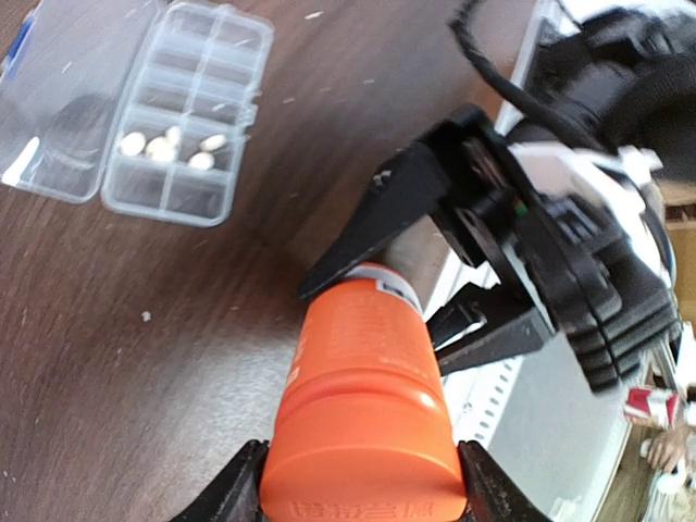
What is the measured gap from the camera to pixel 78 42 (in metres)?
0.14

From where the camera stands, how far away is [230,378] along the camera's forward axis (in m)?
0.19

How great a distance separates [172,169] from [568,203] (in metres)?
0.17

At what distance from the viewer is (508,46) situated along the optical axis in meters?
0.33

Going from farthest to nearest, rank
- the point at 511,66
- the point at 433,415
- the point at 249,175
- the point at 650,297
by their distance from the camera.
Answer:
the point at 511,66, the point at 249,175, the point at 433,415, the point at 650,297

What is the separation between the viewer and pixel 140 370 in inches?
6.40

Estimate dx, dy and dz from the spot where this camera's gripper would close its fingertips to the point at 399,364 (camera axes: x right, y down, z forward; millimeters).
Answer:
(10, -28, 4)

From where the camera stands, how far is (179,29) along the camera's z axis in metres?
0.16

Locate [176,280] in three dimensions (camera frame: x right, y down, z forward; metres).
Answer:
(-0.094, 0.004, 0.174)

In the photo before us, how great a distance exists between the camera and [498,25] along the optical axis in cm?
32.2

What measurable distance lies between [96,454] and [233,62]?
23.2cm

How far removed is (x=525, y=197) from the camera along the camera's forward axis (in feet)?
0.40

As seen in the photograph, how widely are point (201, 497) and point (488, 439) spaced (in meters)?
0.29

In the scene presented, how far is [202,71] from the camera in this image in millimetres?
171

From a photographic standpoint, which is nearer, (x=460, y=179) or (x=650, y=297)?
(x=650, y=297)

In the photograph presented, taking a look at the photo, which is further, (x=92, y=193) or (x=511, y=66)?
(x=511, y=66)

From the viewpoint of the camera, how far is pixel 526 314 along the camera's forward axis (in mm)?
145

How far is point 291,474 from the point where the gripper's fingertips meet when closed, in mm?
29

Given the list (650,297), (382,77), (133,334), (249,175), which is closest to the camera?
(650,297)

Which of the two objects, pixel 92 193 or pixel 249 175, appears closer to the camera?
pixel 92 193

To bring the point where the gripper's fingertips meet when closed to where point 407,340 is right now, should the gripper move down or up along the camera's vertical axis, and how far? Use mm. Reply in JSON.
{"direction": "up", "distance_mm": 32}

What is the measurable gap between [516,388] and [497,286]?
19.3 centimetres

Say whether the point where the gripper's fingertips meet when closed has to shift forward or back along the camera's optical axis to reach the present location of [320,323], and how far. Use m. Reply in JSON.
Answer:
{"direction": "forward", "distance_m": 0.032}

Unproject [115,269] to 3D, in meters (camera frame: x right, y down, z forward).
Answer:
(-0.123, -0.002, 0.158)

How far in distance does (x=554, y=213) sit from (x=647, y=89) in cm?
9.0

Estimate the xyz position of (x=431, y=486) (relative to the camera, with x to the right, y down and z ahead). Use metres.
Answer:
(0.016, 0.047, 0.070)

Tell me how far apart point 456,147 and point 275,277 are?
4.67 inches
